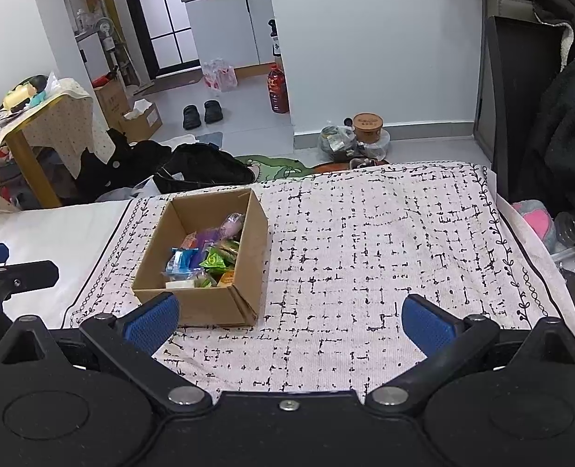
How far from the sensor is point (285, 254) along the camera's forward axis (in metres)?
0.569

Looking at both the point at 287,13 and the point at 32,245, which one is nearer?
the point at 32,245

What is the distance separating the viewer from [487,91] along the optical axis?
4.238 ft

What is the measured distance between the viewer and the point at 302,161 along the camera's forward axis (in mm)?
1593

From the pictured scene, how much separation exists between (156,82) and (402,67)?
8.340ft

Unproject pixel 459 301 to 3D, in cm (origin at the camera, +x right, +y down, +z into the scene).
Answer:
(23.1, 9.5, 42.1)

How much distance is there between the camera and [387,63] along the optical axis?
1365 millimetres

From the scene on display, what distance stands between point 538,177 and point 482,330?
0.539 m

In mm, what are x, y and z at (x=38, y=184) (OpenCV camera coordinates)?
(-905, -163, 1010)

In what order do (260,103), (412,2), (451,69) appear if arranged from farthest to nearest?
1. (260,103)
2. (451,69)
3. (412,2)

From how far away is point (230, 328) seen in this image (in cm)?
48.4

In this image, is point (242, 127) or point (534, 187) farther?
point (242, 127)

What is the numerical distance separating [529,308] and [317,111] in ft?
4.616

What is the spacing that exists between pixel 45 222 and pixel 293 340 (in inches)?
29.93

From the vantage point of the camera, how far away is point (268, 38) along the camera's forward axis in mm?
2353

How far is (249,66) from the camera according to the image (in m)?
2.527

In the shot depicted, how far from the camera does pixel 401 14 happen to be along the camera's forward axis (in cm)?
119.4

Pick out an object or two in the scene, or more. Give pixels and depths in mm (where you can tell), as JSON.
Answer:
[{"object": "black bag", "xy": [205, 165], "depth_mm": 1376}, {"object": "small table", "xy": [29, 123]}, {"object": "green packet", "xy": [214, 261], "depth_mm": 521}, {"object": "blue packet", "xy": [182, 261], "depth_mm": 531}, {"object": "open cardboard box", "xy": [191, 302], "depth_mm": 445}]
